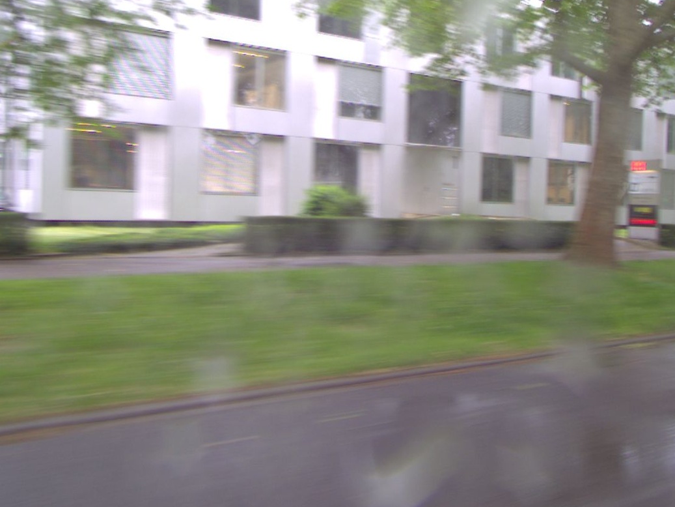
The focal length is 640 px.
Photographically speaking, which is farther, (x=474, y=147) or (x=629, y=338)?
(x=474, y=147)

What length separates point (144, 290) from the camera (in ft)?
27.4

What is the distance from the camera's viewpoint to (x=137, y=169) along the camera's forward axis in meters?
23.6

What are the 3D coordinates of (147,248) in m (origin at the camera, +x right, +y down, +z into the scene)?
(-3.93, -0.10, 13.17)

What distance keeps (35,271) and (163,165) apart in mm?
15427

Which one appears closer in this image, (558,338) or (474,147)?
(558,338)

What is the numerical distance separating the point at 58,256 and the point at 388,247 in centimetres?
757

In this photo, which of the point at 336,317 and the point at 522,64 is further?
the point at 522,64

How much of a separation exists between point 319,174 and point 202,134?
201 inches

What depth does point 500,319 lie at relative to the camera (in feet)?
26.1

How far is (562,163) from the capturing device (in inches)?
1563

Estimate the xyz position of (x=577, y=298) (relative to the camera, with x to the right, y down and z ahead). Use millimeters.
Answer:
(3560, 630, 9710)

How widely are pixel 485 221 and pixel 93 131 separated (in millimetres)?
18094

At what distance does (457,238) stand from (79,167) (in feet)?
44.3

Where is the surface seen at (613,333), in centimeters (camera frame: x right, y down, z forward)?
(339, 94, 807)

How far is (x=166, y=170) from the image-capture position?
24.2 m

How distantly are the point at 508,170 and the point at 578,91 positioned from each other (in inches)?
277

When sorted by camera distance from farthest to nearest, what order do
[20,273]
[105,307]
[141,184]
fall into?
1. [141,184]
2. [20,273]
3. [105,307]

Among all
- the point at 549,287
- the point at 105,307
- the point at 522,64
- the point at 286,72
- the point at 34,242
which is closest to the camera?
the point at 105,307

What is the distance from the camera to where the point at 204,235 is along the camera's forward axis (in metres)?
16.3

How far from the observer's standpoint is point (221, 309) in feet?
25.0

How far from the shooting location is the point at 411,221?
58.8ft

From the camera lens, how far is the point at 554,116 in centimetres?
3583
